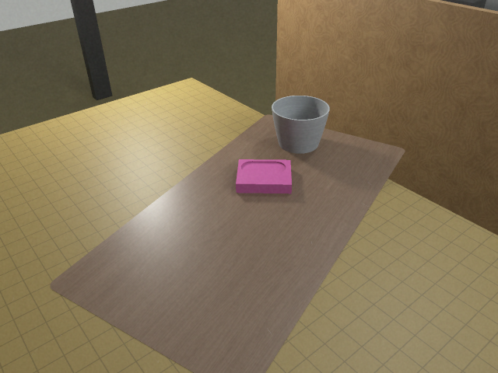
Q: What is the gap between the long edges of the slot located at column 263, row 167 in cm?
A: 4.1
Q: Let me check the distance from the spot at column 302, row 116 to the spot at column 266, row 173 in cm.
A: 20.8
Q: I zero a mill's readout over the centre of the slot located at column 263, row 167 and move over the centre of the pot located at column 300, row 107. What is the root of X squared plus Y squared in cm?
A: 14.4
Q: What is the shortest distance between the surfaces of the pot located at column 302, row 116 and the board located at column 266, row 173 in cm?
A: 5.3
